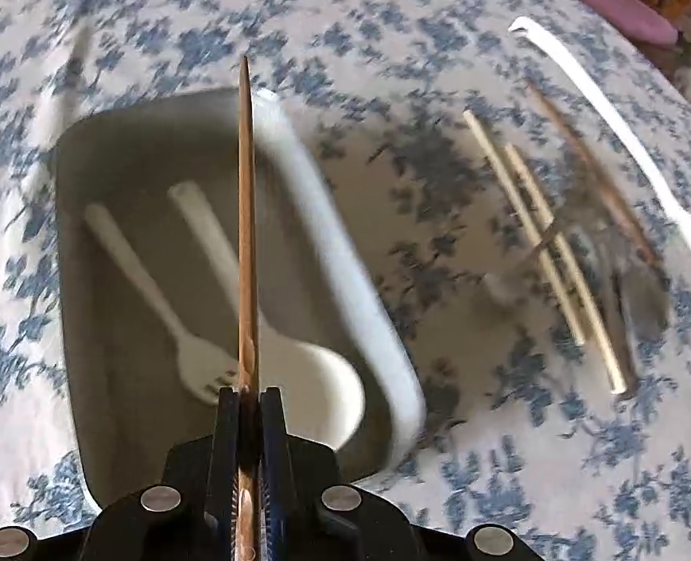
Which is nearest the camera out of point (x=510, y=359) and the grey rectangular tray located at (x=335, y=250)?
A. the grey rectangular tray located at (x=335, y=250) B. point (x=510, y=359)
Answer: A
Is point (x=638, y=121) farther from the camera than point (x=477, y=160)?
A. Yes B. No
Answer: A
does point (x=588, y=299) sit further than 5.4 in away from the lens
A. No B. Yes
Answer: B
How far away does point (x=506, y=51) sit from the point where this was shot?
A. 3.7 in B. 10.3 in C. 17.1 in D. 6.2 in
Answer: C
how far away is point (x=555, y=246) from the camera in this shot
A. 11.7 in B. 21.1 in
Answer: A
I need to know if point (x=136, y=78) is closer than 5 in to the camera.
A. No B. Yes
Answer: A
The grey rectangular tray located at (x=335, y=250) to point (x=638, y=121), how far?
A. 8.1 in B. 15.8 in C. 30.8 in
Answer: B
